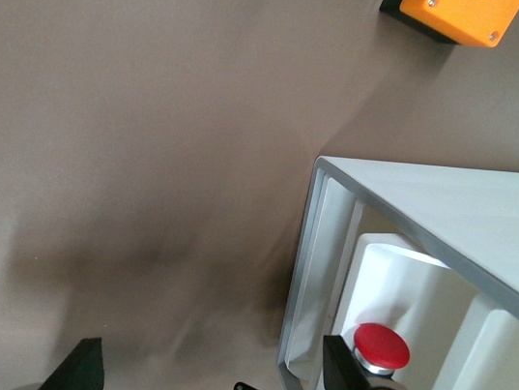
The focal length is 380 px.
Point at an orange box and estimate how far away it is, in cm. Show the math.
Location: (452, 2)
Opposite edges: (399, 10), (518, 10)
Span in the image = 518 - 399 = 119 px
True span ~ 8.6 cm
Distance = focal length * true span / span in the image = 380 * 8.6 / 119 = 27.5 cm
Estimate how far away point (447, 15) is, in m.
0.28
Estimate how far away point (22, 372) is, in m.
0.42
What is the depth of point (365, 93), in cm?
35.5
